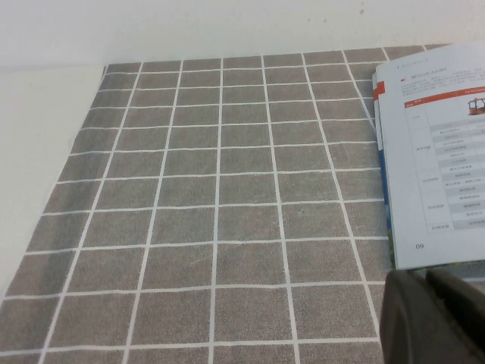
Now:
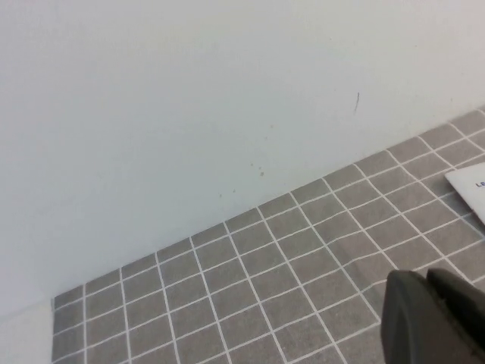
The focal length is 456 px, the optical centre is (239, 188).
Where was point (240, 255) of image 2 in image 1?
[310, 83]
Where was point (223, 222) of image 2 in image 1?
[301, 56]
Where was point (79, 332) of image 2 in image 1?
[125, 95]
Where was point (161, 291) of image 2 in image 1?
[217, 88]
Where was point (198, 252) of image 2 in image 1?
[266, 71]
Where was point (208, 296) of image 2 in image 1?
[265, 104]
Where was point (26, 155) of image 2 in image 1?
out of view
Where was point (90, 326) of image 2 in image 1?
[138, 94]
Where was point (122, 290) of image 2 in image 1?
[179, 77]
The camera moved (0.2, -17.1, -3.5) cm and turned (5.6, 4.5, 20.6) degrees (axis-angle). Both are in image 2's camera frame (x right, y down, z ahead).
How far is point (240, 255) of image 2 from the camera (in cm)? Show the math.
In image 1: (310, 83)
Lens distortion: small
Without the rotation = (310, 83) rotated by (-5.6, -4.5, -20.6) degrees = (241, 117)
Parallax in y = 117 − 255 = -138 px
Pixels from centre = 117 − 188 = -71 px
Depth = (focal length × move down − pixels from centre × move ahead) ÷ parallax = (456 × (-17.1) − (-71) × (-3.5)) ÷ (-138) = (-7797.6 − 248.5) ÷ (-138) = -8046.1 ÷ (-138) = 58.3 cm
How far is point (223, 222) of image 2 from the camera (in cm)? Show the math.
In image 1: (301, 56)
Lens distortion: small
Without the rotation = (301, 56) rotated by (-5.6, -4.5, -20.6) degrees = (223, 96)
Parallax in y = 96 − 222 = -126 px
Pixels from centre = 96 − 188 = -92 px
Depth = (focal length × move down − pixels from centre × move ahead) ÷ parallax = (456 × (-17.1) − (-92) × (-3.5)) ÷ (-126) = (-7797.6 − 322) ÷ (-126) = -8119.6 ÷ (-126) = 64.4 cm
